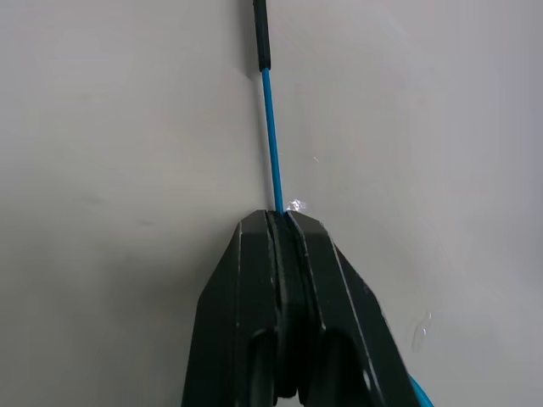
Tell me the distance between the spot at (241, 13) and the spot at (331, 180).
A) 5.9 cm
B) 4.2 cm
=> A
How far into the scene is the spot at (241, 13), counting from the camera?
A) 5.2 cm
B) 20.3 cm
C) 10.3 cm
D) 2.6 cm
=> C
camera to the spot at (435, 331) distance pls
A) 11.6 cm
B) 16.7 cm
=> A
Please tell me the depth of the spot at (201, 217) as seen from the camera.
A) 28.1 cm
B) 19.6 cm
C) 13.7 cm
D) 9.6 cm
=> D
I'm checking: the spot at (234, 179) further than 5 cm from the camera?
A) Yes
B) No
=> A
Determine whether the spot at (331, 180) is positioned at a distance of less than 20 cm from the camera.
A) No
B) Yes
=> B
